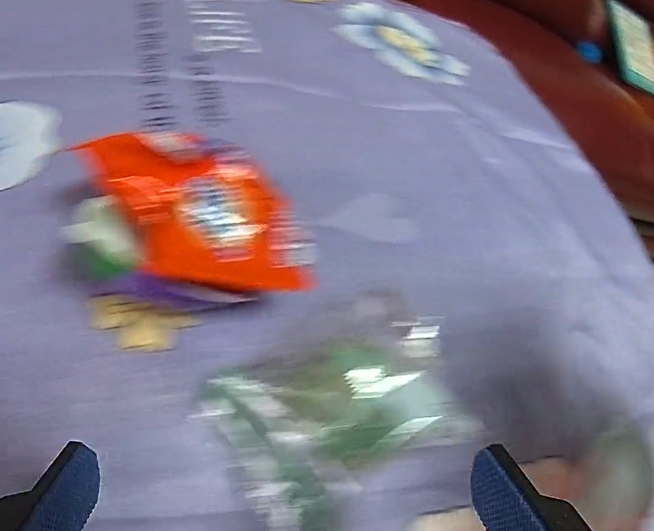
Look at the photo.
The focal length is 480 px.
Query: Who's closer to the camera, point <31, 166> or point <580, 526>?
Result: Point <580, 526>
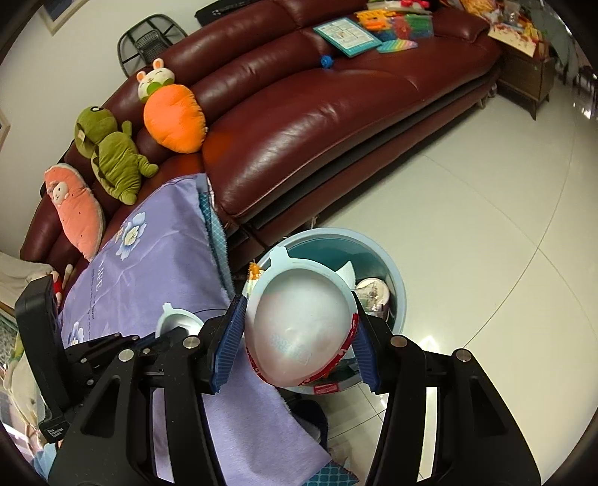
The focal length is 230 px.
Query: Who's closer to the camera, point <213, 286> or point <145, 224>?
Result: Point <213, 286>
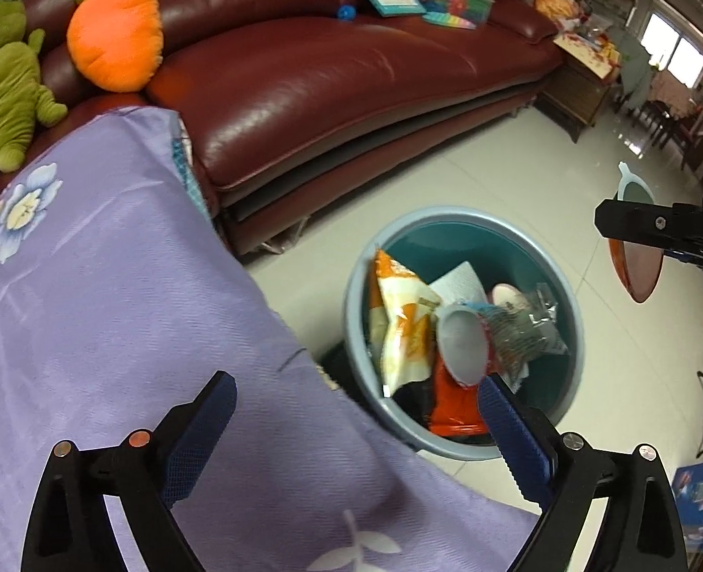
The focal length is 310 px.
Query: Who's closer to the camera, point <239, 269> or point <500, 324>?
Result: Point <239, 269>
